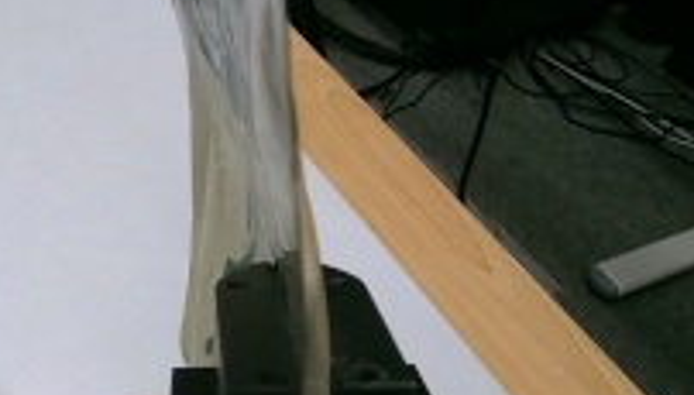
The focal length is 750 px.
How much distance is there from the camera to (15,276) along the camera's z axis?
0.258m

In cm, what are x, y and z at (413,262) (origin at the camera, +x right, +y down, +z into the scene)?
(2.9, 3.0, 34.1)

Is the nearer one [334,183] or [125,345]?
[125,345]

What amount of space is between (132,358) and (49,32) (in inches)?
7.69

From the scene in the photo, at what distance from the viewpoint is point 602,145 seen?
68.39 inches

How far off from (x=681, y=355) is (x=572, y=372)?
1.141 metres

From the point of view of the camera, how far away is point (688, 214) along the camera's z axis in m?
1.650

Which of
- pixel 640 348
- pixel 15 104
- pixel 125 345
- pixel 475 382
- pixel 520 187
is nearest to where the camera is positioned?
pixel 125 345

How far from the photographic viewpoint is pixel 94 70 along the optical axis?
0.355 m

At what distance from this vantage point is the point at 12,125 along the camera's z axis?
0.312 meters

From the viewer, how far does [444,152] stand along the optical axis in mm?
1567

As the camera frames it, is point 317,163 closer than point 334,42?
Yes

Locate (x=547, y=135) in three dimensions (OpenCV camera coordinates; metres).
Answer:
(0.417, -0.126, 1.707)

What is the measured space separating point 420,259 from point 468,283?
24 mm

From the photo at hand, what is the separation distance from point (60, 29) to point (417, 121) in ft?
4.188

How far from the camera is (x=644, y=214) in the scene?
1608 millimetres

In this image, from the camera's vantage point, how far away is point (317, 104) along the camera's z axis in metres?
0.408
